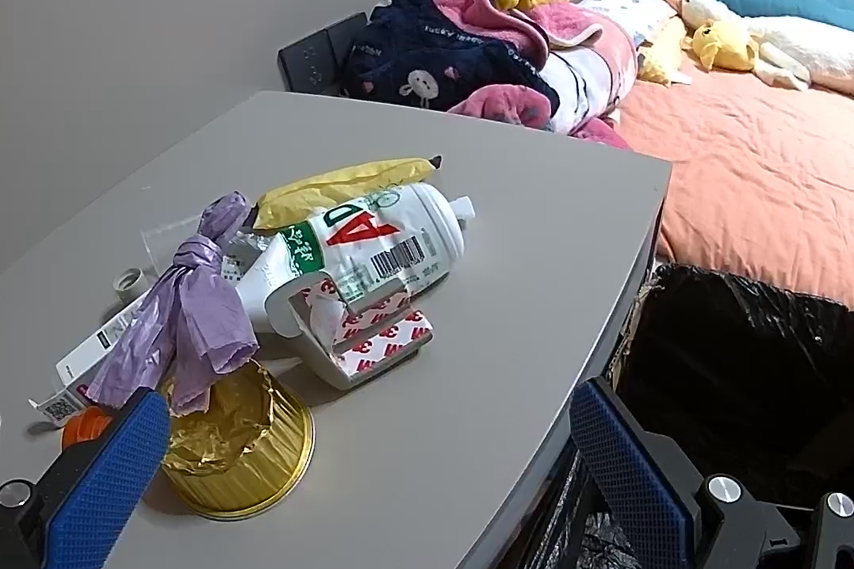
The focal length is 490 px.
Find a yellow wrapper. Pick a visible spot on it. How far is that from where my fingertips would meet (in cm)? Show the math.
Where the fingertips would meet: at (374, 384), depth ≈ 12.9 cm
Yellow wrapper: at (291, 202), depth ≈ 34.8 cm
Ahead = object depth - fingertip depth = 34.8 - 12.9 = 21.9 cm
Right of the fingertips ≈ -5.8 cm
Down from the fingertips ≈ -7.1 cm
Total distance = √(ahead² + right² + down²) = √(21.9² + (-5.8)² + (-7.1)²) = 23.7 cm
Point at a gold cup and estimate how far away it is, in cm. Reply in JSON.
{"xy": [234, 456], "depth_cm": 18.5}
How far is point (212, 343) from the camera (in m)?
0.189
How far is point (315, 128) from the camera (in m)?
0.476
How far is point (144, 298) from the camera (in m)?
0.265
